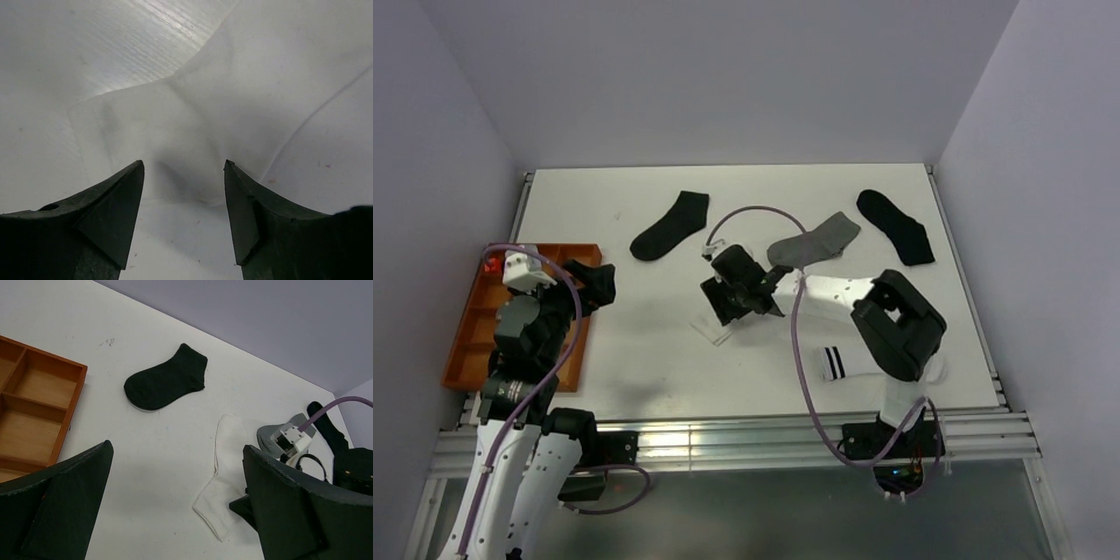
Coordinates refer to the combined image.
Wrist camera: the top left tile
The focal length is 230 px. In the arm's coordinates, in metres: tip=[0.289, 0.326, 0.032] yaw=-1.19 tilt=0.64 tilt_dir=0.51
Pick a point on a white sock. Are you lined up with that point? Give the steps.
White sock: pixel (192, 111)
Going straight down, the gripper lands at: (187, 156)
Gap right in the image ≈ 0.005 m
Gap up in the image ≈ 0.034 m
Image right, in the arm's axes = (cos(yaw), sin(yaw)) = (cos(-1.19), sin(-1.19)) = (0.372, -0.928)
Image up, in the arm's axes = (-sin(yaw), cos(yaw)) = (0.928, 0.372)
Move = gap right · image right + gap up · image up = 0.005 · (0.372, -0.928) + 0.034 · (0.928, 0.372) = (0.033, 0.008) m
Goal = tip + move = (0.289, 0.326) + (0.033, 0.008) = (0.322, 0.334) m
Length of the move = √(0.033² + 0.008²) = 0.034 m
Lined up (within 0.02 m)? 0.034 ≥ 0.02, so no
